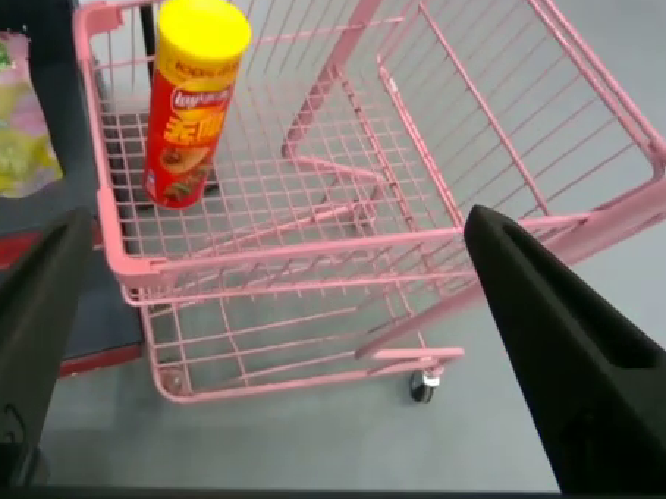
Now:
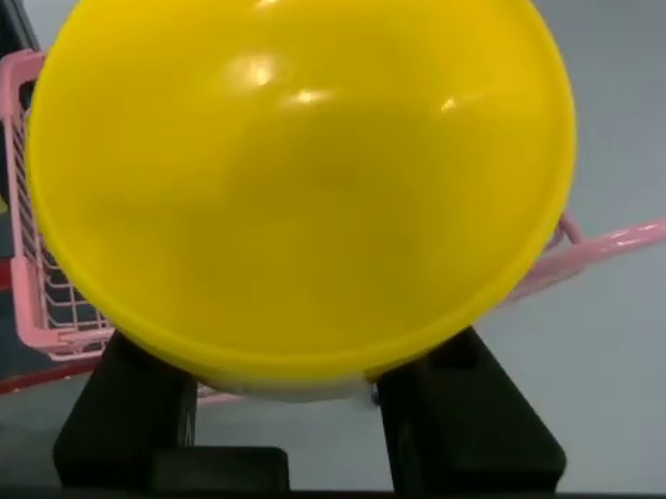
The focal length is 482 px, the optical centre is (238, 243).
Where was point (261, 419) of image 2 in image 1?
[298, 415]
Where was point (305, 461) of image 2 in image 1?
[344, 459]
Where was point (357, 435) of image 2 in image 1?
[397, 433]
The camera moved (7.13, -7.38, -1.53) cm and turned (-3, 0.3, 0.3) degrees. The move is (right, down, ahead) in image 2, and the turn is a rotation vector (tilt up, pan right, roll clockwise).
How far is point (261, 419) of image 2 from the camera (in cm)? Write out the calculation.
In image 1: (298, 415)
Lens distortion: small
With the camera's turn undone = (298, 415) rotated by (3, -0.3, -0.3) degrees = (295, 387)
Shift in x = 295 − 261 = 34 px
Pixels from centre = 295 − 238 = 57 px
Depth = (focal length × move right − pixels from centre × move ahead) ÷ shift = (482 × 7.13 − 57 × (-1.53)) ÷ 34 = (3436.66 − (-87.21)) ÷ 34 = 3523.87 ÷ 34 = 103.6 cm
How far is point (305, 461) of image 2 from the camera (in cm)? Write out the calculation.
In image 1: (344, 459)
Lens distortion: small
With the camera's turn undone = (344, 459) rotated by (3, -0.3, -0.3) degrees = (340, 429)
Shift in x = 340 − 305 = 35 px
Pixels from centre = 340 − 238 = 102 px
Depth = (focal length × move right − pixels from centre × move ahead) ÷ shift = (482 × 7.13 − 102 × (-1.53)) ÷ 35 = (3436.66 − (-156.06)) ÷ 35 = 3592.72 ÷ 35 = 102.6 cm
